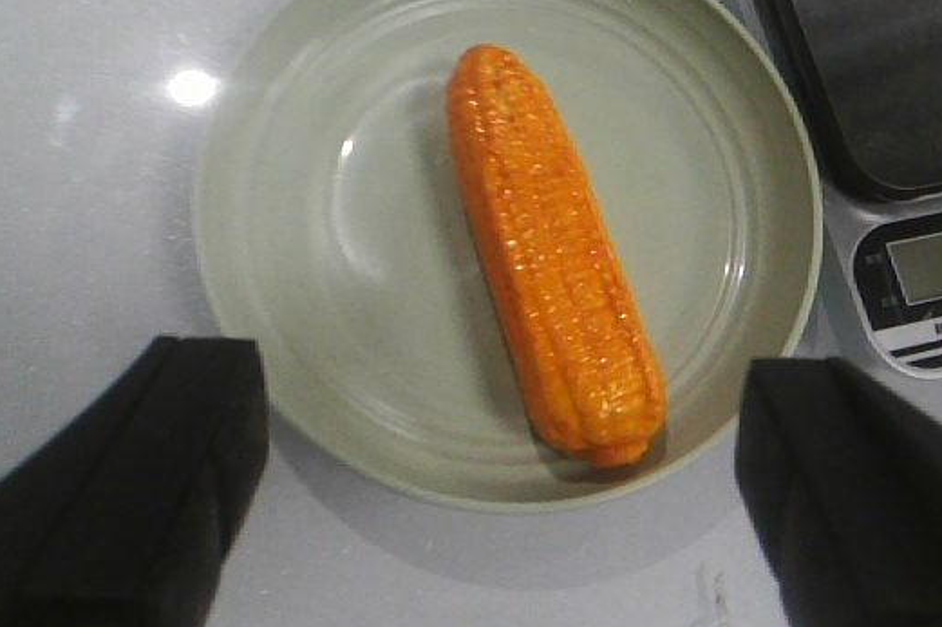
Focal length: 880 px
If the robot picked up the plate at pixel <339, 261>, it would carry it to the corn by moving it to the right in the frame.
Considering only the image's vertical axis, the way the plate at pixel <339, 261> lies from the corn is up.
